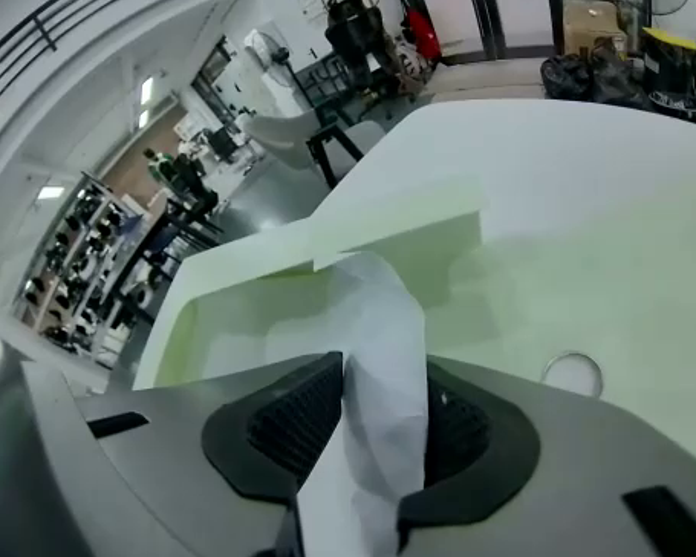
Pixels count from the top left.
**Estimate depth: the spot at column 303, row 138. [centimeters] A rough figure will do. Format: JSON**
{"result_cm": 105}

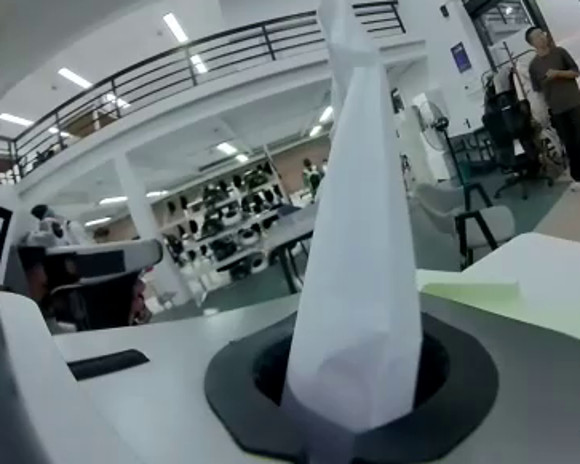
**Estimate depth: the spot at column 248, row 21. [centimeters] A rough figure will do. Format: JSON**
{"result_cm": 307}

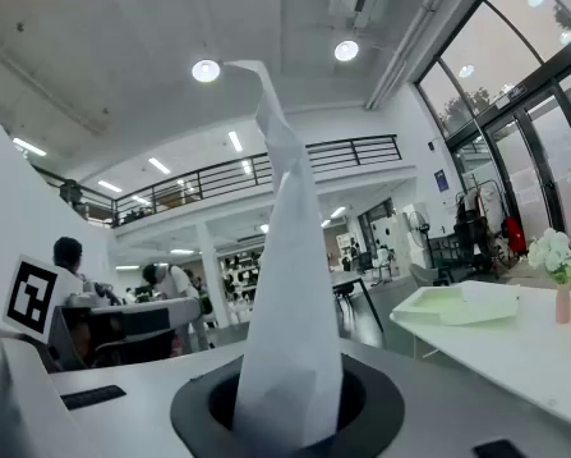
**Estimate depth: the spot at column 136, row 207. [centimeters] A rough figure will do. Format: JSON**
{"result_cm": 440}

